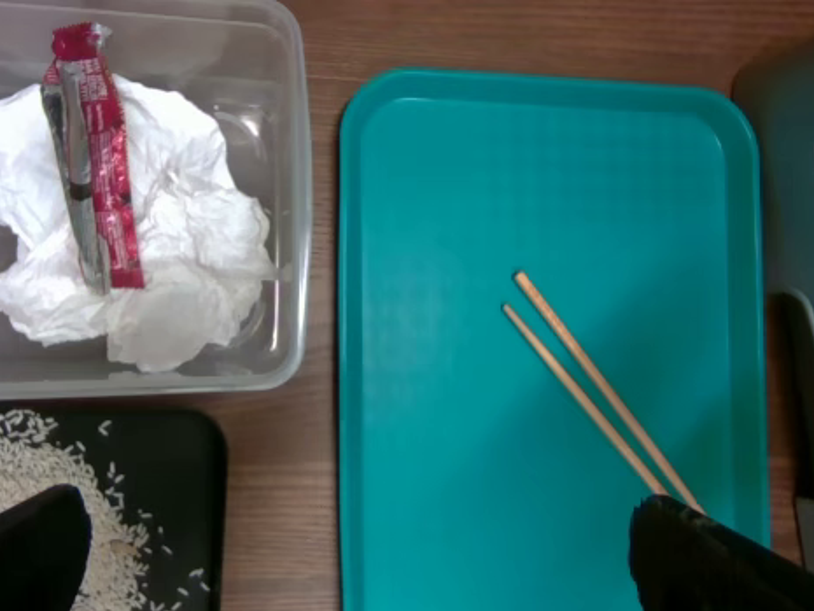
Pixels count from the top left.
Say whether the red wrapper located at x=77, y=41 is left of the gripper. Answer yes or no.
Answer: yes
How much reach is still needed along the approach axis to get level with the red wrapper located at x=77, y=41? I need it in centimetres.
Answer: Estimated 20.9 cm.
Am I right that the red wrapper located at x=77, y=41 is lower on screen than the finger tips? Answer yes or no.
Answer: No.
